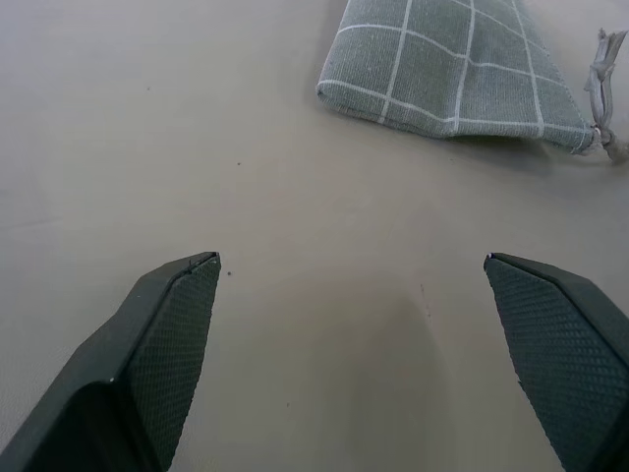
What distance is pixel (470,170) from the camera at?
164 millimeters
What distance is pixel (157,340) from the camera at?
65 millimeters
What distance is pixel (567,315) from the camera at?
69 millimeters
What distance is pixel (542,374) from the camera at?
77 millimeters
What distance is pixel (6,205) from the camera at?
114 millimeters
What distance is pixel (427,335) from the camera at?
117 millimeters
